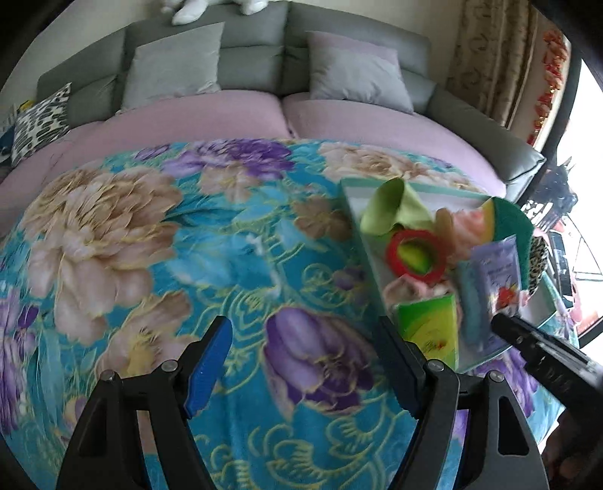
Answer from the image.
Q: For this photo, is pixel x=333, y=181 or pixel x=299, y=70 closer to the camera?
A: Pixel x=333, y=181 sits closer.
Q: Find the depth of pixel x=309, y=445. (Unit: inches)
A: I'd say 4.7 inches.
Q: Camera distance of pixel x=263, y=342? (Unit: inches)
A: Close to 6.5 inches.
